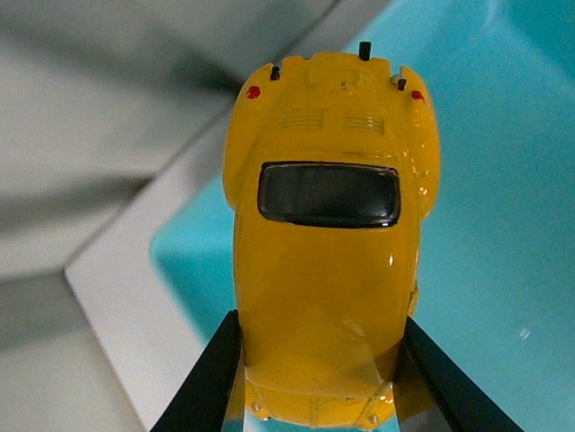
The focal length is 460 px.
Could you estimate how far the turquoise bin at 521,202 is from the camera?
Around 269 mm
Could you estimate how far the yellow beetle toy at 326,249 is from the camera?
Around 86 mm
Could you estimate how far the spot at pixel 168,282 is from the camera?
Around 233 mm
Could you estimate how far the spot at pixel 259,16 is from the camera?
Around 253 mm
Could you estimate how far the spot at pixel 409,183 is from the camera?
Around 88 mm
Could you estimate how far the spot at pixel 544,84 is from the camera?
Around 266 mm
